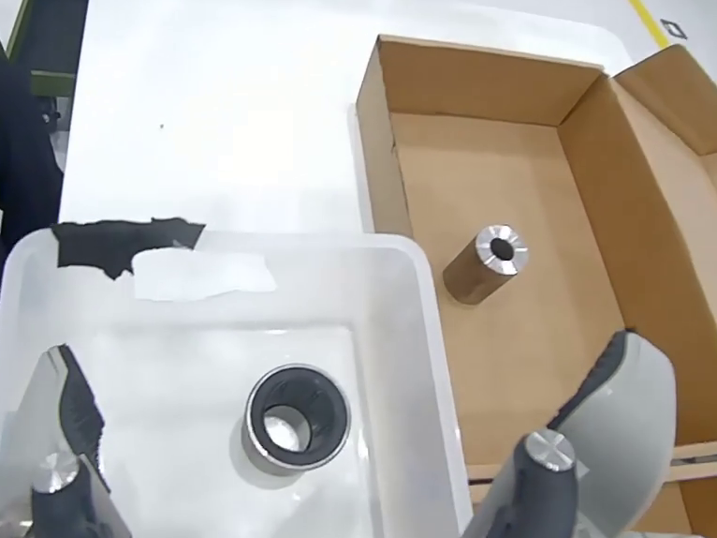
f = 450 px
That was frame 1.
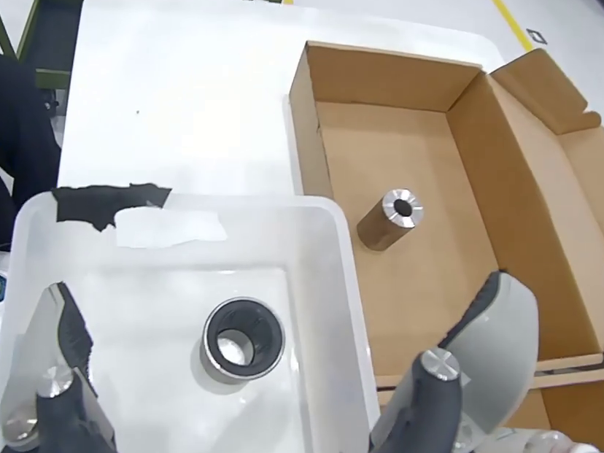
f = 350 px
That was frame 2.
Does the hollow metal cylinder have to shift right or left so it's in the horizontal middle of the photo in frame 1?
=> left
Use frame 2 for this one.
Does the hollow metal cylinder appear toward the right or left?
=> right
